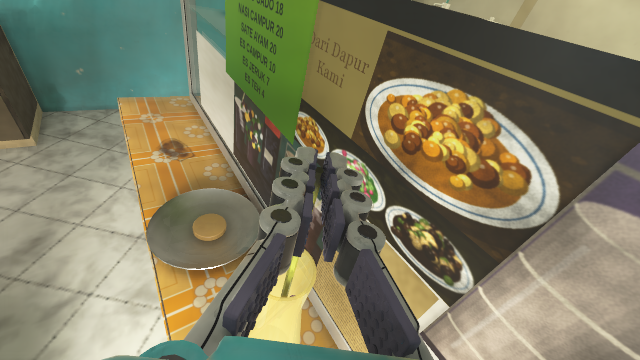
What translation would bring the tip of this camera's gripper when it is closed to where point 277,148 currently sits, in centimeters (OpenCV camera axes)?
(-6.8, -5.0, 25.6)

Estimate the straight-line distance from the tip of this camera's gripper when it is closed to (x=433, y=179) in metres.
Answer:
0.10

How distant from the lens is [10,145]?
153.6cm

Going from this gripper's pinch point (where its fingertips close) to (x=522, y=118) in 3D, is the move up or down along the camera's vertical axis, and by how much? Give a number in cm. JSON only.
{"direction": "up", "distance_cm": 3.4}

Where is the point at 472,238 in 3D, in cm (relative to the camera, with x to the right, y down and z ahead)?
(11.0, 4.2, 18.2)

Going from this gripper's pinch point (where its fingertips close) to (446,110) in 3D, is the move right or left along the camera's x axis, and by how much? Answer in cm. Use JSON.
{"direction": "right", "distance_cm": 9.0}

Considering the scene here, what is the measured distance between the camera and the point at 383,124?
0.739ft

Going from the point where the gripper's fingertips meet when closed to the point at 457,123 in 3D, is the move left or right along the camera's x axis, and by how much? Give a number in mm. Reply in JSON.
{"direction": "right", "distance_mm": 95}

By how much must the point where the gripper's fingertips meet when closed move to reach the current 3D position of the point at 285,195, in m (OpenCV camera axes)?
(-0.014, 0.008, -0.043)

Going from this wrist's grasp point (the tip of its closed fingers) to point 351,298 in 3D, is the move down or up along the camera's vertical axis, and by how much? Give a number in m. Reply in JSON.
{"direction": "down", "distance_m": 0.044}

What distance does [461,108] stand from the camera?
17.0 centimetres

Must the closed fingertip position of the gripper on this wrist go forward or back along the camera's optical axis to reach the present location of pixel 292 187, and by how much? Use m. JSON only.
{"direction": "back", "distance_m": 0.040}

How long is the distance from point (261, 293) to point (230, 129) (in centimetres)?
56.8

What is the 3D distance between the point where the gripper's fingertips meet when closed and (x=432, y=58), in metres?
0.12

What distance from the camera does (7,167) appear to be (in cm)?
143.1

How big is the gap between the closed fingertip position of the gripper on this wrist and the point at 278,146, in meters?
0.27

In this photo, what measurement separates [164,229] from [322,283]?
12.16 inches

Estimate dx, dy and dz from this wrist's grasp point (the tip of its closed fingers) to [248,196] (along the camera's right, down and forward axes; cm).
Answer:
(-16.3, 3.9, 42.7)

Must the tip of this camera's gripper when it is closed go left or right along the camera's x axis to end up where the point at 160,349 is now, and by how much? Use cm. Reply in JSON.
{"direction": "left", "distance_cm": 3.0}

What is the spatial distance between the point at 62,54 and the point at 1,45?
11.98 inches
